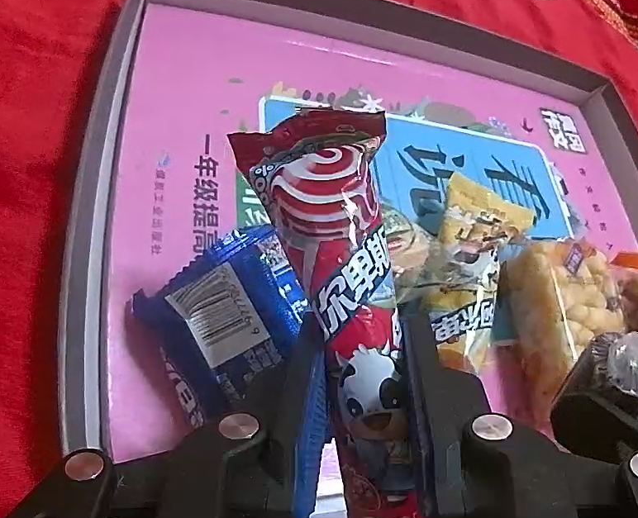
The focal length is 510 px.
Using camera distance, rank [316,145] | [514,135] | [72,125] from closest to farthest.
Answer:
[316,145] < [72,125] < [514,135]

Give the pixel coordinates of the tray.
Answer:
(117, 92)

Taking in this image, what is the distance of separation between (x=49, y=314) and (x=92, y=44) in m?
0.113

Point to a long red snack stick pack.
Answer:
[336,226]

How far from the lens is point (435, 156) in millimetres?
234

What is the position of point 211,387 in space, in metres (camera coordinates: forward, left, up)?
(0.134, 0.029, -0.035)

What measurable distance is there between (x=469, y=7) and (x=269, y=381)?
30.1cm

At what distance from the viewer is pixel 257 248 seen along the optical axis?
0.155 metres

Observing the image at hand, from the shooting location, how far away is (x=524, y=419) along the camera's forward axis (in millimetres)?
190

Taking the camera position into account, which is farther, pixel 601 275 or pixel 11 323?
pixel 601 275

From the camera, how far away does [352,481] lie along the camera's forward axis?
10.9 centimetres

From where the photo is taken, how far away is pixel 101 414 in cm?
13.7

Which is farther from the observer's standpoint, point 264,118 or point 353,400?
point 264,118

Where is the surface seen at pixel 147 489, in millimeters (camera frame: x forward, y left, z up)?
(76, 29, -39)

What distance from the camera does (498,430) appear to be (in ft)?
0.258

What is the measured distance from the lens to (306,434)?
0.286 feet

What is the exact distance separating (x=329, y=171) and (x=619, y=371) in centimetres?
9.5

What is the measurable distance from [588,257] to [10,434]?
0.229 meters

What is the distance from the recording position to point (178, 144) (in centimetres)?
18.7
